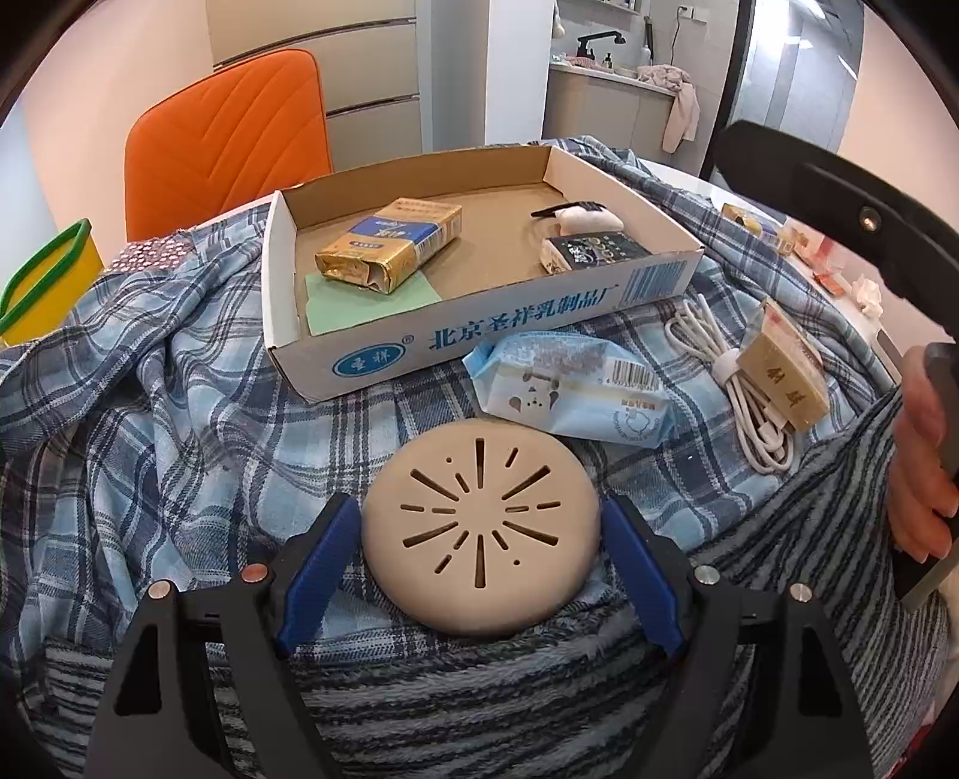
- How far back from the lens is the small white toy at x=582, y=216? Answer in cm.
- 21.2 cm
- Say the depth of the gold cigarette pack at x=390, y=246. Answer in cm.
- 18.5 cm
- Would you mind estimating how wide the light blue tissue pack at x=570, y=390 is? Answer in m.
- 0.040 m
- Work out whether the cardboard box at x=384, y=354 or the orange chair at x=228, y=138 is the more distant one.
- the orange chair
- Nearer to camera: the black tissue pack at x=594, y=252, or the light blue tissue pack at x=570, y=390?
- the light blue tissue pack
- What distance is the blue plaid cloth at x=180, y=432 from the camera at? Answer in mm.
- 130 mm
